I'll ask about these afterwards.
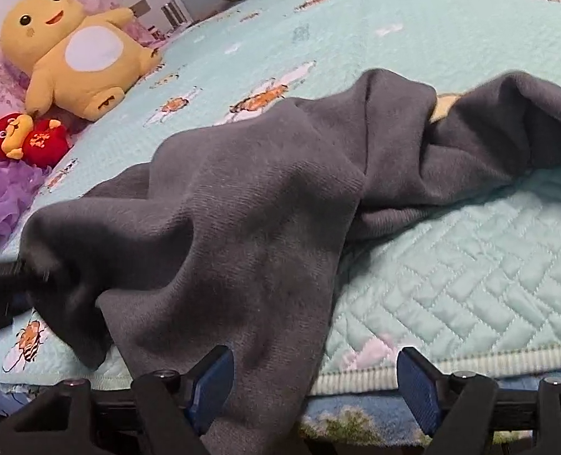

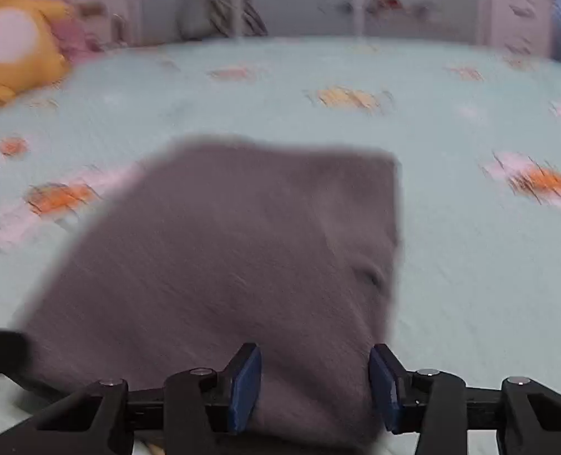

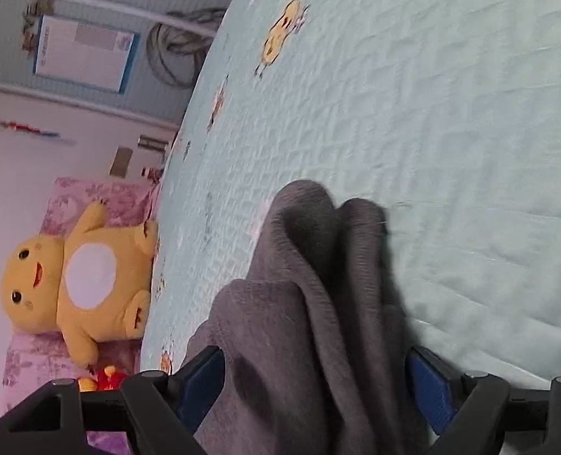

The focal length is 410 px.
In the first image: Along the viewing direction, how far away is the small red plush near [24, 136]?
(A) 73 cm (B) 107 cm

B

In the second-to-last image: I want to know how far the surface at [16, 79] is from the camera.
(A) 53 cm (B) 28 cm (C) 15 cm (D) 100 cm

D

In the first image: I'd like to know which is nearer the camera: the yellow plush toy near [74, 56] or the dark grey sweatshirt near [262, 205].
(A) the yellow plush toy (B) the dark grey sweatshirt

B

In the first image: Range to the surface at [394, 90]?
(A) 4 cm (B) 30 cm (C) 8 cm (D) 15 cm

B

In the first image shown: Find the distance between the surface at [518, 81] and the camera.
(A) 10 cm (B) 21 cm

B

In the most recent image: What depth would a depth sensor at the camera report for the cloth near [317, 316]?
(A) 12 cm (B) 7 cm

A

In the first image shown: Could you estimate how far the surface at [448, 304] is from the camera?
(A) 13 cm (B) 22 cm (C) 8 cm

B

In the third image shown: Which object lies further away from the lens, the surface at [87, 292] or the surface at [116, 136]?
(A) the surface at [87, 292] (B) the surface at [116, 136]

B

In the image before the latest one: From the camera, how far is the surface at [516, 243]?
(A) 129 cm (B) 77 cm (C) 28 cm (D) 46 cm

C

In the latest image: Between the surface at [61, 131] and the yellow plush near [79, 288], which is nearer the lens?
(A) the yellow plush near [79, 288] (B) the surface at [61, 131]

A

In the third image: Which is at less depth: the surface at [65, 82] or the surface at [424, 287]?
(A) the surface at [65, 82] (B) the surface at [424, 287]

B

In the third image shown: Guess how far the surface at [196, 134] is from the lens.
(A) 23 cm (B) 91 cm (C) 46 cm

B

